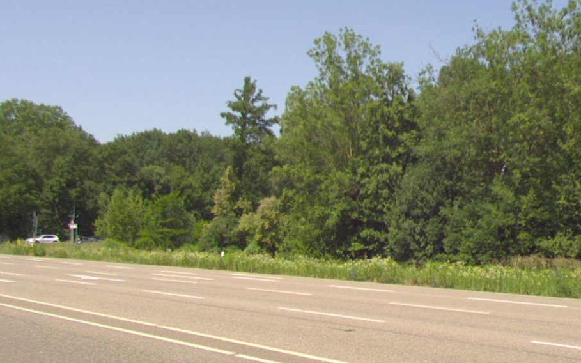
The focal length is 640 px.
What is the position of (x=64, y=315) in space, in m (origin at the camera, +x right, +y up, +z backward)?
(-3.98, -2.34, -11.99)

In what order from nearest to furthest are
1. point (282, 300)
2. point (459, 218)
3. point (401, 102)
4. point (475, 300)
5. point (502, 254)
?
point (282, 300) → point (475, 300) → point (502, 254) → point (459, 218) → point (401, 102)

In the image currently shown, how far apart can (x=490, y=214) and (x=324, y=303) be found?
19.7m

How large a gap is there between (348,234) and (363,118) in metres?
7.52

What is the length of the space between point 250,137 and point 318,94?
37.0m

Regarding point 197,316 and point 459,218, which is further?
point 459,218

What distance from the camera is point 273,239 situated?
72.6 meters

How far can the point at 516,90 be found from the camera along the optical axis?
3229cm

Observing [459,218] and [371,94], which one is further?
[371,94]

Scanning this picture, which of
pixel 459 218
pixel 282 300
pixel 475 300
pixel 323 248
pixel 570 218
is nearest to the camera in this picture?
pixel 282 300

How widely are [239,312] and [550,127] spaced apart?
24.5 metres

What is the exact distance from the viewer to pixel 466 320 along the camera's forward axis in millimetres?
12478

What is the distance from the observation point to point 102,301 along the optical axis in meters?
15.0

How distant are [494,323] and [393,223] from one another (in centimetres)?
2711

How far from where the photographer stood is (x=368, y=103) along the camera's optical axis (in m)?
44.5

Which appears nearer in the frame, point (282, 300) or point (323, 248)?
point (282, 300)

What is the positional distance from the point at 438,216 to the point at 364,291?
16.3 metres

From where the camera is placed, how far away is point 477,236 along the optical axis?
1282 inches

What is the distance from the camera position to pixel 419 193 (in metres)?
37.2

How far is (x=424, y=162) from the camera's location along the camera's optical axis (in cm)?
3948

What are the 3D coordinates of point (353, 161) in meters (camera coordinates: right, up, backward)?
(4.46, 1.36, -43.96)

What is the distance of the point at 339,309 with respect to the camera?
47.0ft

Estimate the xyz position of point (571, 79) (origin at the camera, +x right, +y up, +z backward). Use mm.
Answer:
(15113, 5378, -32799)
